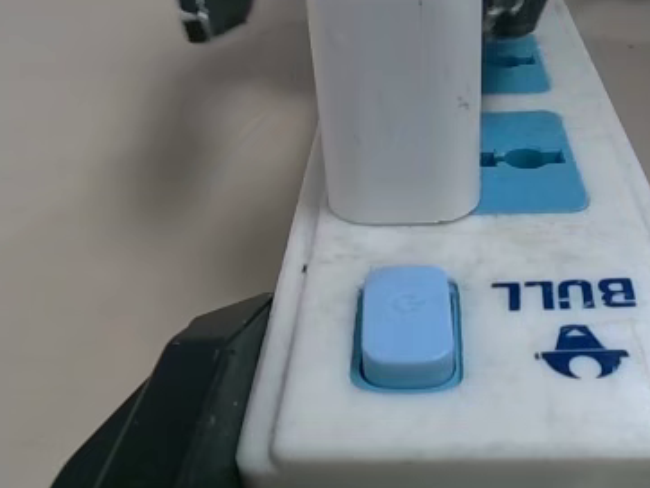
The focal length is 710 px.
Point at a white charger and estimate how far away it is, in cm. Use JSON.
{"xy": [390, 33], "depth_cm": 8.5}
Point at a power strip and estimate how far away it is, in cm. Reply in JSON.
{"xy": [647, 408], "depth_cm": 7.6}
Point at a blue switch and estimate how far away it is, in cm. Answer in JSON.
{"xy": [408, 332], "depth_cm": 8.1}
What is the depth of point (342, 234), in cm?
10.1
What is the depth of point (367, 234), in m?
0.100
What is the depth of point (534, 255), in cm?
9.5
